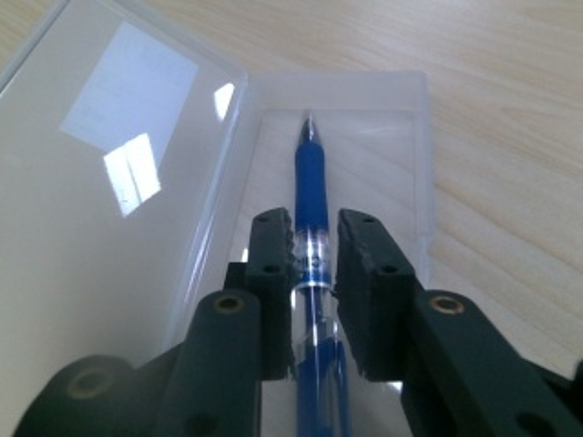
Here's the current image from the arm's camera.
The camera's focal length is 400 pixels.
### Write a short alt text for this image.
A robot gripper's fingers straddle a pen in an open plastic case.

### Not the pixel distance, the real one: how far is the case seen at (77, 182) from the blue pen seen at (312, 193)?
7.0 centimetres

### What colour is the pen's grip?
The pen's grip is blue.

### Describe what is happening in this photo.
A dark two-fingered gripper reaches over an open, see-through plastic case, with its fingers on either side of a pen lying inside. The case rests on a surface with a light wood grain, and bright reflections show on its lid.

